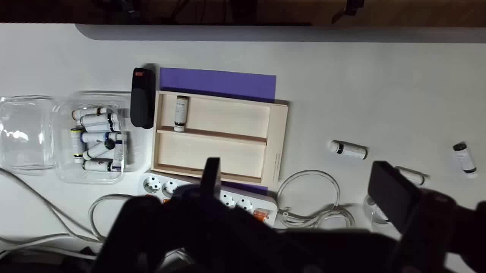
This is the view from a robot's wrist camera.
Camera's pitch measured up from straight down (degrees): 9°
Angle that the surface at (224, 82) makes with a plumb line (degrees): 90°
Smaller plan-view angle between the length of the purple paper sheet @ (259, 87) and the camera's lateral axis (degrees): 5°
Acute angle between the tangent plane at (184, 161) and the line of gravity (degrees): 89°
